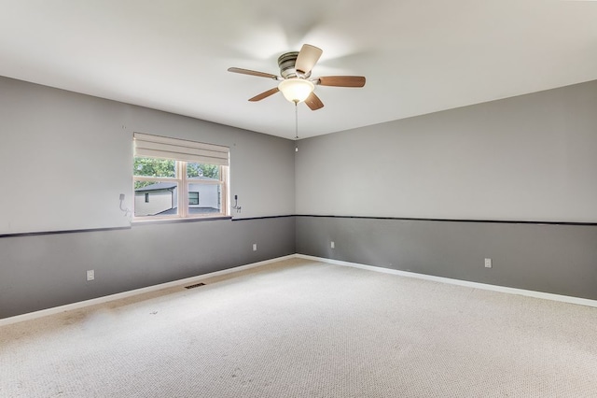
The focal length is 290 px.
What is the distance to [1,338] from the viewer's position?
252 centimetres

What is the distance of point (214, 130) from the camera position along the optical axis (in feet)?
15.1

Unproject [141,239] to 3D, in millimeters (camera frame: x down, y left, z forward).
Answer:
(534, 2068, 3760)

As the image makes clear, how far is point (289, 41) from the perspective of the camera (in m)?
2.27

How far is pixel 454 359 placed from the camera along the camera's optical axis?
2.12m

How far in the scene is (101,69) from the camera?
2.72m

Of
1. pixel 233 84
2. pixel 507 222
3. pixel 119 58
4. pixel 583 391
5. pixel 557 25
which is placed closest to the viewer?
pixel 583 391

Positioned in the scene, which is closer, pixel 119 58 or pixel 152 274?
pixel 119 58

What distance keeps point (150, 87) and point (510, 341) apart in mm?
4244

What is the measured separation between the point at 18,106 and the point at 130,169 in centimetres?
118

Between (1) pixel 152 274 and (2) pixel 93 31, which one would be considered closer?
(2) pixel 93 31

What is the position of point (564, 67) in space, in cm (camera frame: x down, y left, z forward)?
(-130, -263, 283)

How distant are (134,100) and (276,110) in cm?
178

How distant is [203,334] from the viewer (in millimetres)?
2520

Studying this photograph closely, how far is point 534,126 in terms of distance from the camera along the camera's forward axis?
3479mm

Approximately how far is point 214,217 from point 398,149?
315 cm

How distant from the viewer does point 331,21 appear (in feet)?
6.68

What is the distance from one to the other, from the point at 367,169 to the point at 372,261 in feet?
5.13

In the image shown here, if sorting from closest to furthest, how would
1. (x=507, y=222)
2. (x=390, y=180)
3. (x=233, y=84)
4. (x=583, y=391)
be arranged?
(x=583, y=391), (x=233, y=84), (x=507, y=222), (x=390, y=180)

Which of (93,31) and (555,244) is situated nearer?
(93,31)

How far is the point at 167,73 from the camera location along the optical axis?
9.26 feet

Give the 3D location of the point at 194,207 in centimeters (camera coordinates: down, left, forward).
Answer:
(14, 162, 446)

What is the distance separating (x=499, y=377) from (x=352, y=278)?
2.46 metres
